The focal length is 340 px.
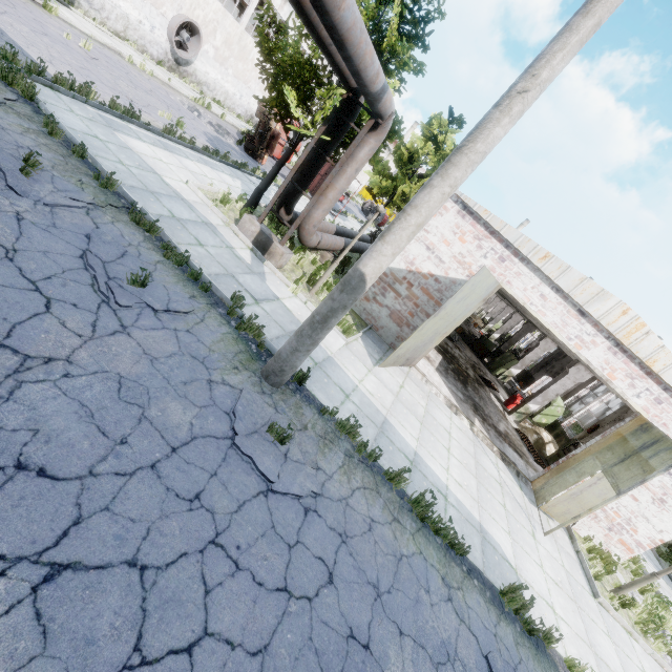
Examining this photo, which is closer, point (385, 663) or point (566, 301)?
point (385, 663)

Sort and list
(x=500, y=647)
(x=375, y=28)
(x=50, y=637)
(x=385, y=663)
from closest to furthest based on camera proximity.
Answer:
(x=50, y=637) < (x=385, y=663) < (x=500, y=647) < (x=375, y=28)

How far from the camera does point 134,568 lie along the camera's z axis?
9.59ft

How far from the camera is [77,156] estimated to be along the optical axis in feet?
23.6

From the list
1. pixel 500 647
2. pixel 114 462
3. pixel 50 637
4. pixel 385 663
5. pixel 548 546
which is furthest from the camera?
pixel 548 546

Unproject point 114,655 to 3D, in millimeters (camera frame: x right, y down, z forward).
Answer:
(-1636, 2366, 2486)

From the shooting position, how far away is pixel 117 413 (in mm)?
3795

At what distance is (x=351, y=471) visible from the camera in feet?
18.9

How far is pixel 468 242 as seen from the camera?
10625 millimetres

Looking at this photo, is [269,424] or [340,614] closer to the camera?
[340,614]

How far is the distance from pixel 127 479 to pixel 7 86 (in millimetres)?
9465

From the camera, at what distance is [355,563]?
176 inches

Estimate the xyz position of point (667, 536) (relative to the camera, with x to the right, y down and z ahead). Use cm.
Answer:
(1016, 613, 1030)

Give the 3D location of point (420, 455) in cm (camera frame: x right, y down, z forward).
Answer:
(197, 277, 782)

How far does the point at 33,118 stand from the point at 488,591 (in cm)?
1294

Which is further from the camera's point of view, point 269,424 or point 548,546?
point 548,546

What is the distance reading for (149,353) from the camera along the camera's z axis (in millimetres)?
4707

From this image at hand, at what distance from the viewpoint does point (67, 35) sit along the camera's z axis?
42.1 ft

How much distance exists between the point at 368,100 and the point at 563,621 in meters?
11.8

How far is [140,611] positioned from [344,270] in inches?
566

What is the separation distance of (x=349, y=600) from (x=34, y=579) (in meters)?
3.17

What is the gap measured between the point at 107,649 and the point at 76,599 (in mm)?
435

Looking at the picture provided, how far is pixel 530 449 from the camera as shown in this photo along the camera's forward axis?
1410 cm
